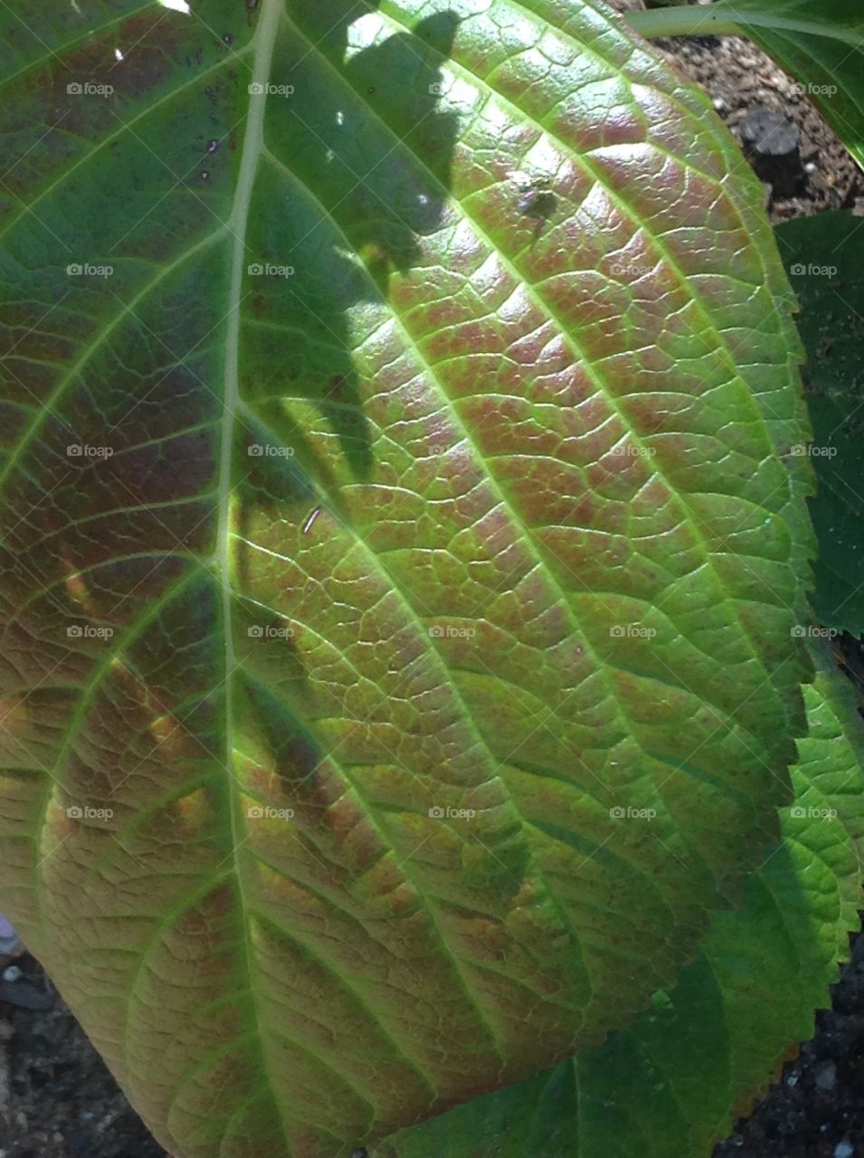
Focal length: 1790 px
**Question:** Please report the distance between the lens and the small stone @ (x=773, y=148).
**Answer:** 0.380 m

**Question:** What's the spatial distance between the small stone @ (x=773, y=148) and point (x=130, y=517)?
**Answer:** 0.197 m

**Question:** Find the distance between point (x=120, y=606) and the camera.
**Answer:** 0.243 m

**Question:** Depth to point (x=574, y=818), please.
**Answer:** 0.247 m

